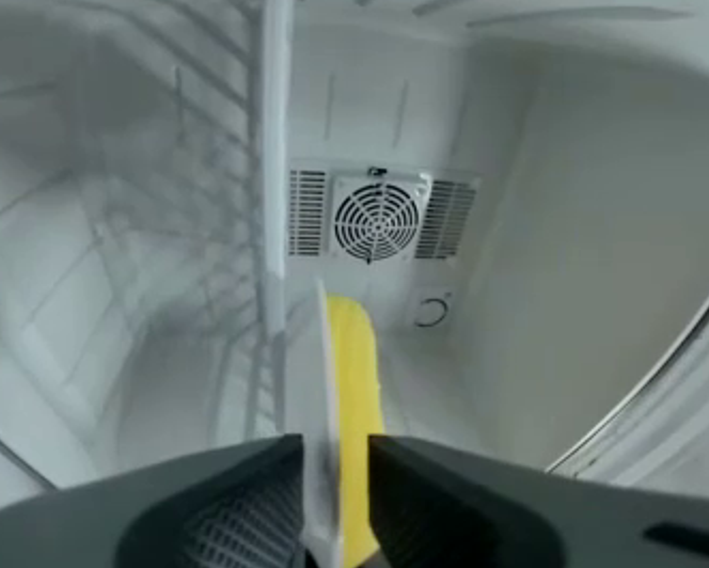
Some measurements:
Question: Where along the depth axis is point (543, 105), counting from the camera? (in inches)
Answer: 9.3in

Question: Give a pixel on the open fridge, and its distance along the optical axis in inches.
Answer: (601, 227), 7.9in

